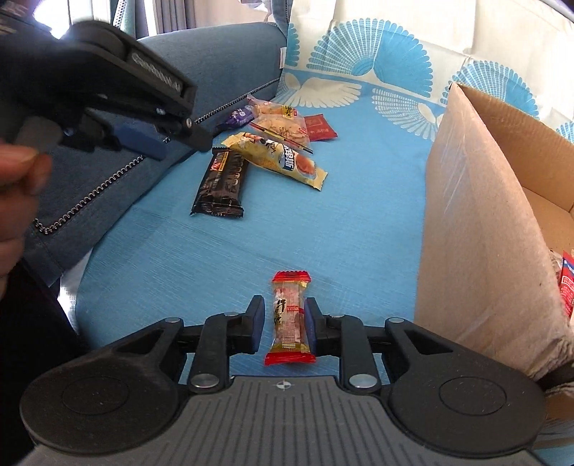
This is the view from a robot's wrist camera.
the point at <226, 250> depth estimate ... 9 in
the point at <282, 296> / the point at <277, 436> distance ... 4 in
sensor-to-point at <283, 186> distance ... 11 in
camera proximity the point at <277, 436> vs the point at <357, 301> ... The point at <277, 436>
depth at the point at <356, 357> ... 3 in
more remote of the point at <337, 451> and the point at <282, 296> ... The point at <282, 296>
